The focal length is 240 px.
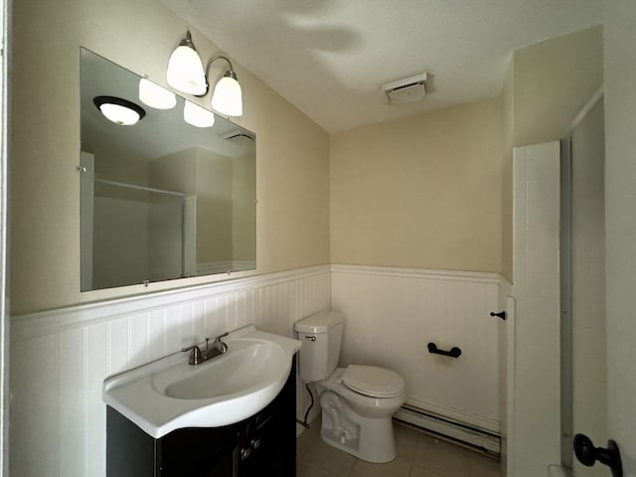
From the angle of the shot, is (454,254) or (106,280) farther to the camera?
(454,254)

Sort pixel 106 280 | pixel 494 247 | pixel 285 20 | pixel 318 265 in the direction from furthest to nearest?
pixel 318 265 > pixel 494 247 > pixel 285 20 > pixel 106 280

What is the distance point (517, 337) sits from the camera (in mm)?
1128

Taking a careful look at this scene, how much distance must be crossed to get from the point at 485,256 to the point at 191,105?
5.99ft

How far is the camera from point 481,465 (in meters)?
1.41

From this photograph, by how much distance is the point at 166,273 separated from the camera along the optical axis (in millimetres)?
956

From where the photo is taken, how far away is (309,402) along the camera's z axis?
1701 mm

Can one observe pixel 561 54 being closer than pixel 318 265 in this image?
Yes

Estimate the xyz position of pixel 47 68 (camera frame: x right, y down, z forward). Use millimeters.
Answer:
(-753, -474, 670)

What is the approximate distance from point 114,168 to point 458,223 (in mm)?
1824

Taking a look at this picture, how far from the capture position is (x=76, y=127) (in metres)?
0.72

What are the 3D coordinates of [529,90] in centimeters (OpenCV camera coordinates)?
(101, -71, 115)

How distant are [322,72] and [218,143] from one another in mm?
697

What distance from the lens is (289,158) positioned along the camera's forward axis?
62.1 inches

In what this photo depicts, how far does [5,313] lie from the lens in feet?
1.33

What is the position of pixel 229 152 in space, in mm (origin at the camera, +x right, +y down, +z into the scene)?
(-450, -435, 1219)

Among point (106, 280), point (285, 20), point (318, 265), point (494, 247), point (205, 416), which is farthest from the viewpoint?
point (318, 265)

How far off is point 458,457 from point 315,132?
7.74ft

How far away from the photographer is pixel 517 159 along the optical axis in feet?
3.70

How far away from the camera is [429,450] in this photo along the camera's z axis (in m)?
1.52

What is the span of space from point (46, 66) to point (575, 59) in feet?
6.47

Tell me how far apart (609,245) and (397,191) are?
1.35 metres

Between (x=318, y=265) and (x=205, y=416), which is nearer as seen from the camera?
(x=205, y=416)
